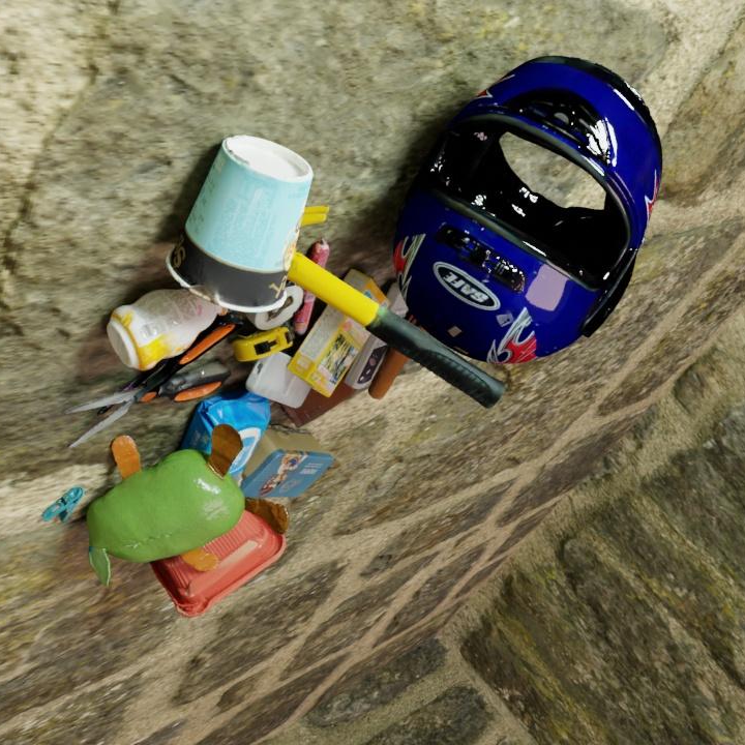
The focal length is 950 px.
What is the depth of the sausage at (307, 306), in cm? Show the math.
Edges: (323, 239), (295, 335)
True span across the line of sight ≈ 11.0 cm
Span in pixels = √((323 − 295)² + (335 − 239)²) = 100 px
Distance = focal length × true span / span in pixels = 950 × 11.0 / 100 = 104.5 cm
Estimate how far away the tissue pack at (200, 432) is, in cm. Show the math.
Edges: (268, 399), (230, 475)
True span across the line of sight ≈ 10.2 cm
Span in pixels = √((268 − 230)² + (475 − 399)²) = 85 px
Distance = focal length × true span / span in pixels = 950 × 10.2 / 85 = 114.0 cm
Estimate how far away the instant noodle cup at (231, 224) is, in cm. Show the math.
Edges: (286, 147), (215, 303)
True span across the line of sight ≈ 14.5 cm
Span in pixels = √((286 − 215)² + (303 − 147)²) = 171 px
Distance = focal length × true span / span in pixels = 950 × 14.5 / 171 = 80.6 cm
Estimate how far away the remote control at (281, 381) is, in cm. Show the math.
Edges: (254, 365), (309, 393)
True span across the line of sight ≈ 7.2 cm
Span in pixels = √((309 − 254)² + (393 − 365)²) = 62 px
Distance = focal length × true span / span in pixels = 950 × 7.2 / 62 = 110.3 cm
